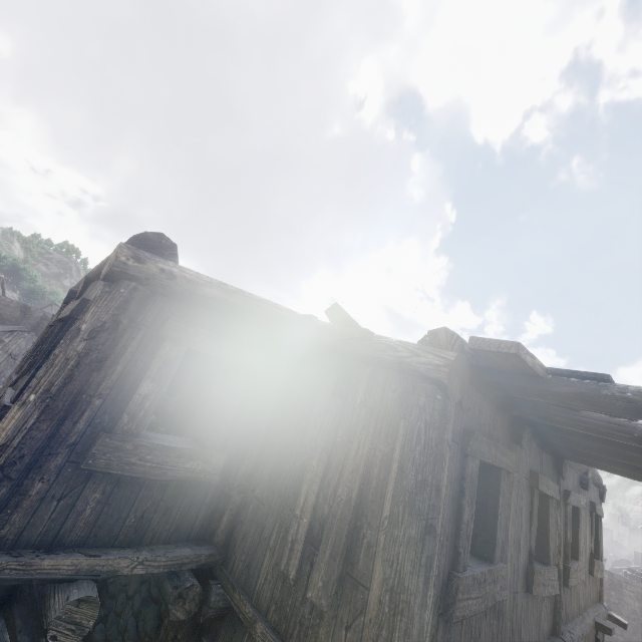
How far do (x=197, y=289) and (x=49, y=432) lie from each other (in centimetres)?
178

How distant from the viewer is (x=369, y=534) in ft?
8.50

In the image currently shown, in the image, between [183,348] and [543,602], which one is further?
[543,602]

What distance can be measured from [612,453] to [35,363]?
22.6ft

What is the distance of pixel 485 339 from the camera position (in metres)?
2.54

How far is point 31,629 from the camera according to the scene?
3.71 metres

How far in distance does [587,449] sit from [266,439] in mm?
4000

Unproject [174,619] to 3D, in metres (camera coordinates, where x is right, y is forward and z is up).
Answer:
(-1.35, 2.96, -2.75)

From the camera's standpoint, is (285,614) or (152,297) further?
(152,297)

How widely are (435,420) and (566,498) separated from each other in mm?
4940

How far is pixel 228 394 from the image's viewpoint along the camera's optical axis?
3.77m

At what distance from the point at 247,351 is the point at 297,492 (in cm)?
166

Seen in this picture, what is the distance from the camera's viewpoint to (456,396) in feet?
9.49

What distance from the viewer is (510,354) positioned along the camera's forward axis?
238cm

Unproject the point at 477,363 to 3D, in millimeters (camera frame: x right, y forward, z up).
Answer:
(1444, 2953, -392)

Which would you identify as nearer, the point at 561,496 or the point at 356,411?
the point at 356,411

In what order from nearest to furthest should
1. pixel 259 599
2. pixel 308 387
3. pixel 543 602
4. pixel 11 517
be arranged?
pixel 11 517 → pixel 259 599 → pixel 308 387 → pixel 543 602

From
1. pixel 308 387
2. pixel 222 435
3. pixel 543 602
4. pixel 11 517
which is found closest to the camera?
pixel 11 517

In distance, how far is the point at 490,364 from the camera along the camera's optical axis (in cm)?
282

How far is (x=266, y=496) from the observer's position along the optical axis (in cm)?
350

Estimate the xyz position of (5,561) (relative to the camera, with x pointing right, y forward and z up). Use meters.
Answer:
(-2.28, 2.32, -1.74)

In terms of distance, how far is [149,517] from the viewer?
314 centimetres

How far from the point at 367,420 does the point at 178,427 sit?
12.0 feet
